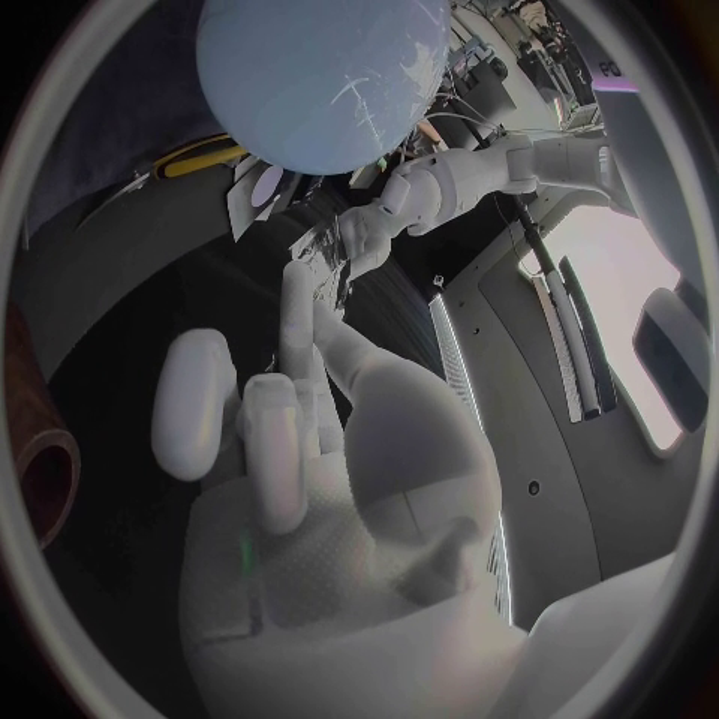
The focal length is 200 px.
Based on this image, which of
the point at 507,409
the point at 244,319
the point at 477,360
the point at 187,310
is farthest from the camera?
the point at 477,360

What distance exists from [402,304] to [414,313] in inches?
8.77

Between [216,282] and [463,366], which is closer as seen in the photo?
[216,282]

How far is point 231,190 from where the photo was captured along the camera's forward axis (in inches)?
9.53

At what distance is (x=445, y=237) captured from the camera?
87.28 inches

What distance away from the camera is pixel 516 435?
1.112 metres

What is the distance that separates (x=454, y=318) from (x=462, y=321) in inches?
5.37

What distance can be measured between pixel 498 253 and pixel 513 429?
1735 mm

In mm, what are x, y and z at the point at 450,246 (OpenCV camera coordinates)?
(1230, -1156, 2268)

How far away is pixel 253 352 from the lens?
61.3cm

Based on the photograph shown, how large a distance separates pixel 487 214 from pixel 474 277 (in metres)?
0.700

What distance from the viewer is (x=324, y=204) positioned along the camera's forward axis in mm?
1615

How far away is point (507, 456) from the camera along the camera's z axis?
1.102 metres

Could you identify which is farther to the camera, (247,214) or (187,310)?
(187,310)

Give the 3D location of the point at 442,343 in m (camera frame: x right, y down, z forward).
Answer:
(0.971, -0.134, 2.089)

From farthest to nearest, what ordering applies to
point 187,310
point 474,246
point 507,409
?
point 474,246
point 507,409
point 187,310

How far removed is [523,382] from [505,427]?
314 mm

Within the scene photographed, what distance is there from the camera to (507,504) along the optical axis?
953 mm

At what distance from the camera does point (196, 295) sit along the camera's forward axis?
53.1cm

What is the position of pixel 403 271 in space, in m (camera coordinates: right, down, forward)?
(0.620, -0.872, 2.391)

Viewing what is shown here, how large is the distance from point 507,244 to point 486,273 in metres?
0.425

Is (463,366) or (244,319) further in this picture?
(463,366)

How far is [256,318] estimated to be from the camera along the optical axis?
0.672 m
